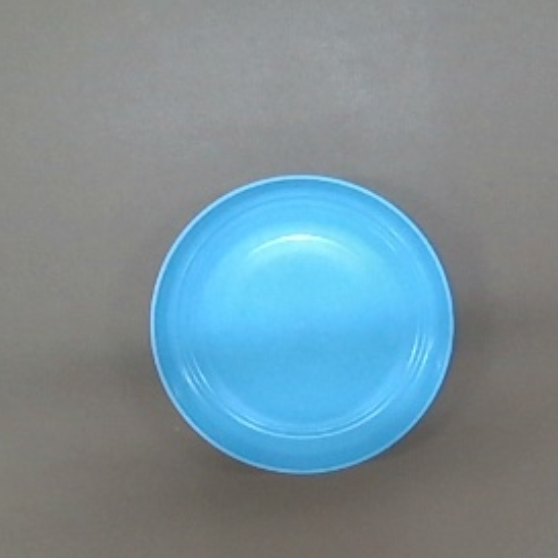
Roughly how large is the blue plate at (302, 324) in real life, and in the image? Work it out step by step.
Actual size ≈ 19.6 cm
Edges: (149, 324), (453, 324)
Apparent size = 453 - 149 = 304 px
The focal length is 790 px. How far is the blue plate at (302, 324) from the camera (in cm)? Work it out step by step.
Distance = focal length * actual size / apparent size = 790 * 19.6 / 304 = 50.9 cm
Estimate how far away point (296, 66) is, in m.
0.51
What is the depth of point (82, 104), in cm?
51.1
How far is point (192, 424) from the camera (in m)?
0.52
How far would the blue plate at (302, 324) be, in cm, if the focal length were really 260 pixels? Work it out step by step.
Distance = focal length * actual size / apparent size = 260 * 19.6 / 304 = 16.8 cm
